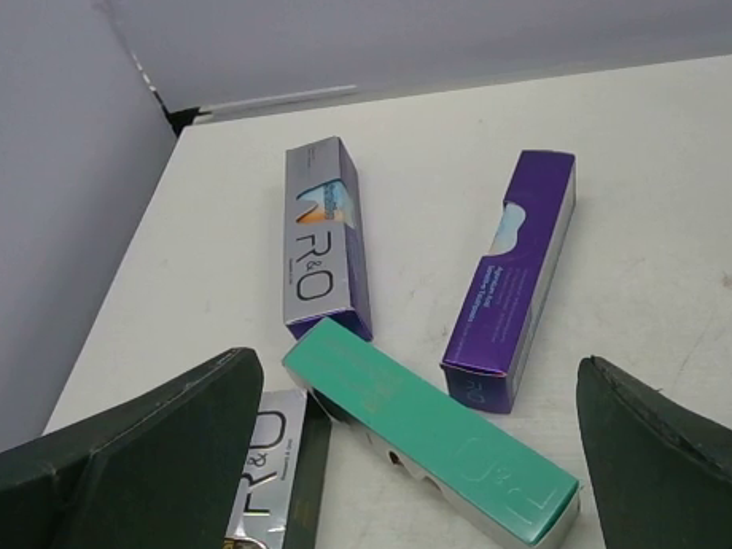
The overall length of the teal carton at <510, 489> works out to 0.187 m.
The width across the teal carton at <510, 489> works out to 0.043 m.
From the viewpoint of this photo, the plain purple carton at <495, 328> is 0.362 m away.
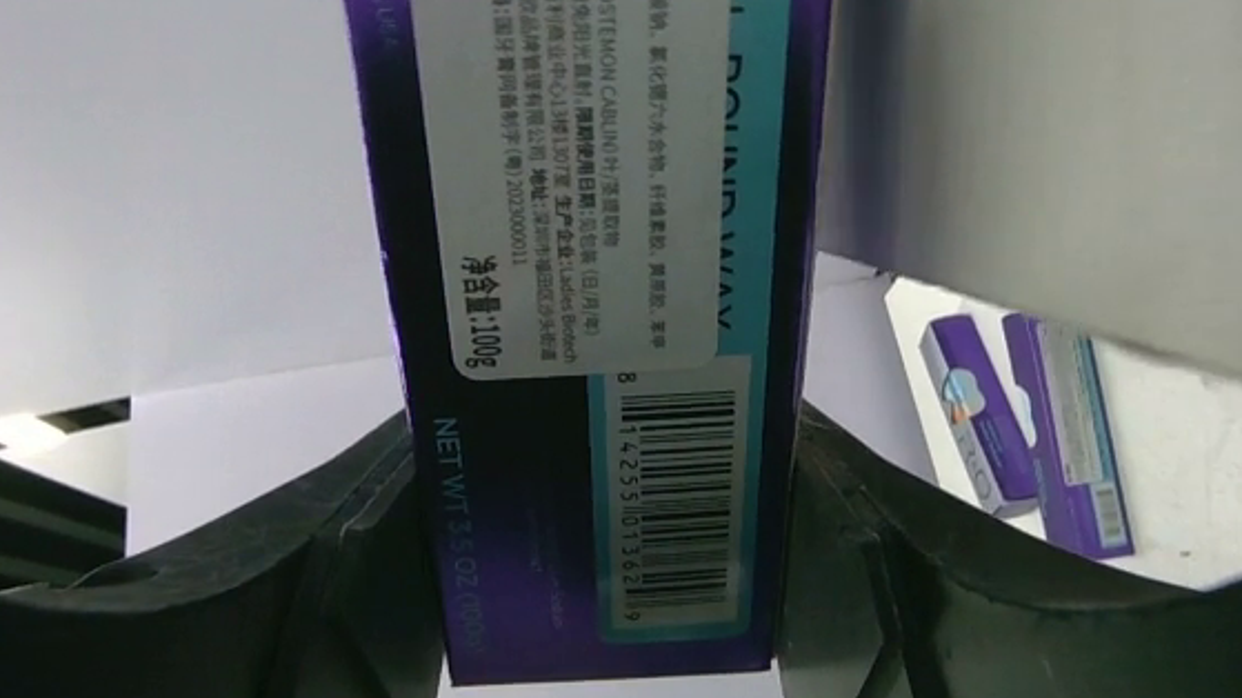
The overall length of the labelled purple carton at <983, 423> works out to 0.190 m.
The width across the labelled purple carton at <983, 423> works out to 0.055 m.
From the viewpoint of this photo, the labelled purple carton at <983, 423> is 0.786 m away.
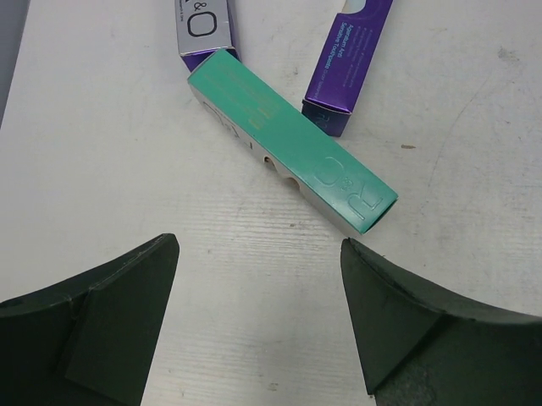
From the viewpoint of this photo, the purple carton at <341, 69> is 0.258 m away.
